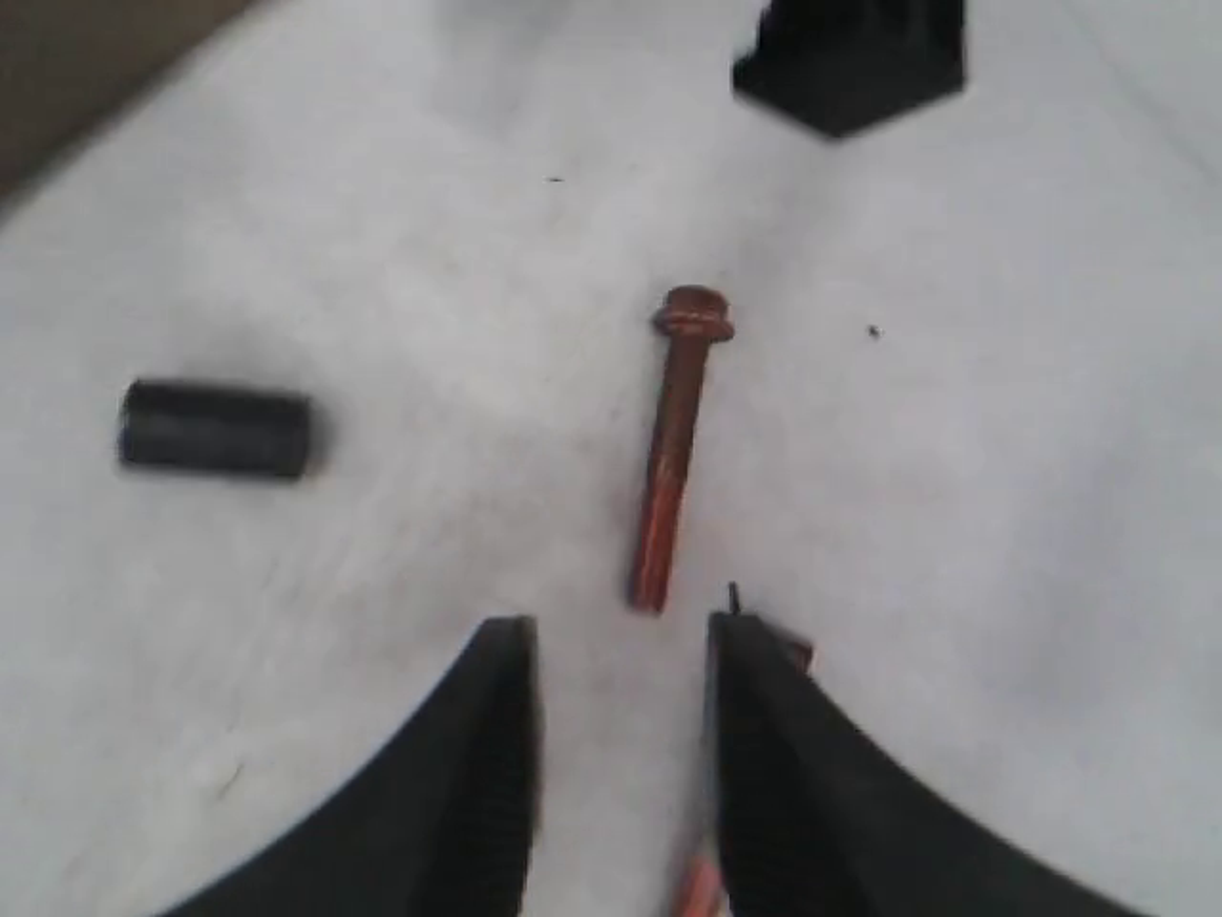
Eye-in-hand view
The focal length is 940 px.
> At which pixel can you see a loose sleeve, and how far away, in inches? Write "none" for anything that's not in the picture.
(216, 430), 7.5 inches
